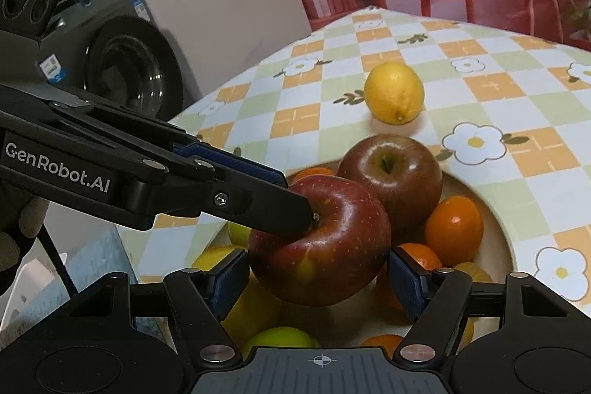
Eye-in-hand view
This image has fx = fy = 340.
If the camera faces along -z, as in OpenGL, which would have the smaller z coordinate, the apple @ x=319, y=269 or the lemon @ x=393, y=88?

The lemon

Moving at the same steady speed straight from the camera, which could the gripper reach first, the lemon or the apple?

The apple

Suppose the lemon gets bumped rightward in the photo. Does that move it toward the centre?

No

